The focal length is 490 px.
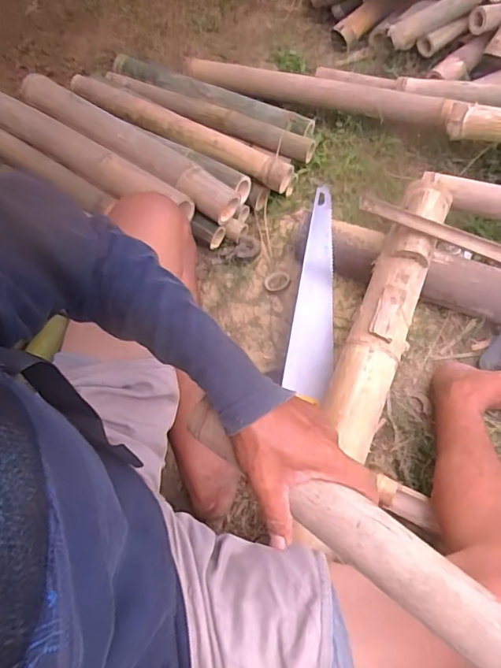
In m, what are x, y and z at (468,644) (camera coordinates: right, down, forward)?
(0.162, 0.231, 0.366)

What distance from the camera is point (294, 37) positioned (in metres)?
1.581

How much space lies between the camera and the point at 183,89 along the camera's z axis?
1313mm

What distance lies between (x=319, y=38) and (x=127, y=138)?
2.643 ft

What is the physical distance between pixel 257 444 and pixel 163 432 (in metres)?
0.296

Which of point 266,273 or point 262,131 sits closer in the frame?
point 266,273

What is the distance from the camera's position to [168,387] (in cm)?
65.2

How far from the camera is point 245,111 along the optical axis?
126.2 cm

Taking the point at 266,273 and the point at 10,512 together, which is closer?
the point at 10,512

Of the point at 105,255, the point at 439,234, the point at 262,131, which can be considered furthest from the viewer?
the point at 262,131

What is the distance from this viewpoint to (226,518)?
2.651ft

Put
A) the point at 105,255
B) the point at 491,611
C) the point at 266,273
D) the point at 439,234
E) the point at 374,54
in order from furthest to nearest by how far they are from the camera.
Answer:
the point at 374,54
the point at 266,273
the point at 439,234
the point at 105,255
the point at 491,611

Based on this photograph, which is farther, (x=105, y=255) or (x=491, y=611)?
(x=105, y=255)

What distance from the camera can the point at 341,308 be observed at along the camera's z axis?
1.027 metres

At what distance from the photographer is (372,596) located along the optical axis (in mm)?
532

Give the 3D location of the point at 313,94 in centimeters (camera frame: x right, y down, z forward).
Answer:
(16.5, -62.2, 128.3)

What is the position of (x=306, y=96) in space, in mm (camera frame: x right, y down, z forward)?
(146, -623, 1295)

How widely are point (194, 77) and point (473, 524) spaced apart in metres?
1.305

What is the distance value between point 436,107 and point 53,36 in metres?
1.249

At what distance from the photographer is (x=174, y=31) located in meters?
1.611

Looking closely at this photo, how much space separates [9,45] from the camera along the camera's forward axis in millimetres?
1633

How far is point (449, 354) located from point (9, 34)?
1.737m

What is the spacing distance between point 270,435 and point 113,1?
183.9cm
